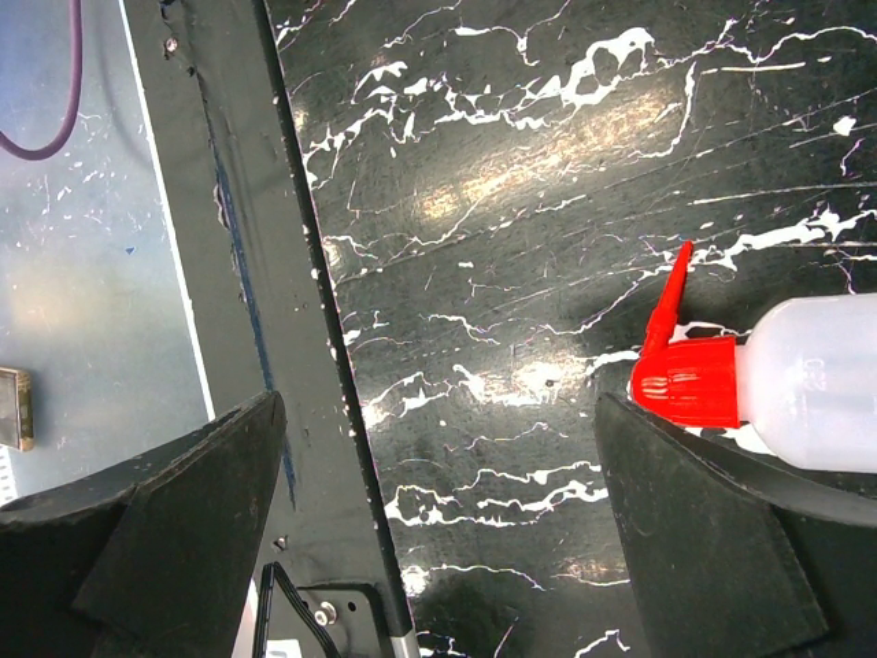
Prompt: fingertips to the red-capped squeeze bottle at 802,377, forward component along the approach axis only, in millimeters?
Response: 17

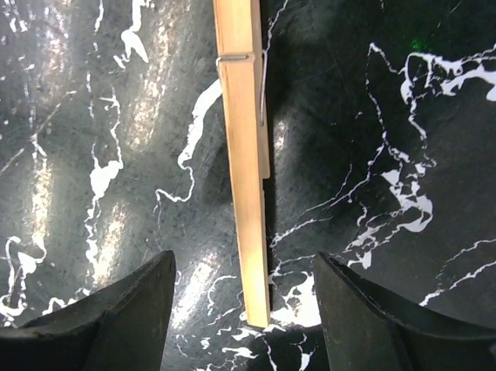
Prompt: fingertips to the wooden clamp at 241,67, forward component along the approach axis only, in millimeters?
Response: 28

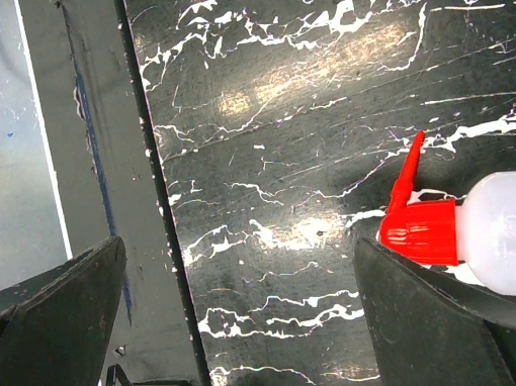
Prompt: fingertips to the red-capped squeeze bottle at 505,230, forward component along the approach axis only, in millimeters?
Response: 18

